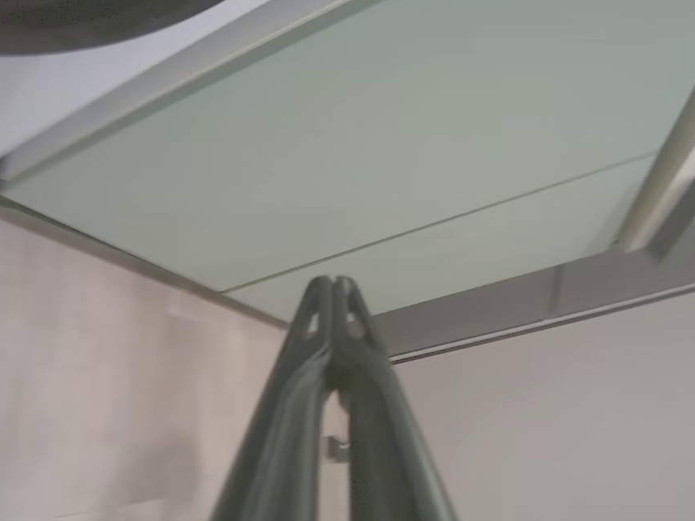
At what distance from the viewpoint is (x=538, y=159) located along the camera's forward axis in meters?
0.511

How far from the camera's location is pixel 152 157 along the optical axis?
41.6 centimetres

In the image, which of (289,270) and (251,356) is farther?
(251,356)

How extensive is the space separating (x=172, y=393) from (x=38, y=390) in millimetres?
251

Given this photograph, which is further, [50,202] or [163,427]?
[163,427]

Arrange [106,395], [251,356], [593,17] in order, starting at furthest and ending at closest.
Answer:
[251,356]
[106,395]
[593,17]

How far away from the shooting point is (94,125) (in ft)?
1.175

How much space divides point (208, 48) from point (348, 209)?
30.2 cm

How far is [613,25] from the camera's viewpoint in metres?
0.330

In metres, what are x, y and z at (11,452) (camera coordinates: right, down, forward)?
(-0.399, 0.230, 0.460)

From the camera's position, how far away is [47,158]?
40.4cm

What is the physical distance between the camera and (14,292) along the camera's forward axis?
19.99 inches

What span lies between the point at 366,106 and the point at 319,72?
0.063 meters

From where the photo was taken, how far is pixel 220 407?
856 millimetres

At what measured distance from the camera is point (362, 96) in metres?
0.370

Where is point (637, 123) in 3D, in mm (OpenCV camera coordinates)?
(356, -168, 470)

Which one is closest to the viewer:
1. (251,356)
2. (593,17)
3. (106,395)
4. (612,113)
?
(593,17)

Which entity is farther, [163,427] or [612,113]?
[163,427]

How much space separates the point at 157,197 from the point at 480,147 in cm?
39.7

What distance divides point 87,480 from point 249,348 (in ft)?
1.658

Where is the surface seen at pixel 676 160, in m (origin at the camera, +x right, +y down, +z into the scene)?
(0.486, -0.148, 0.564)

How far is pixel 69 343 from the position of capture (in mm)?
566

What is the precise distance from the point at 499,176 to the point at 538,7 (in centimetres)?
25.4
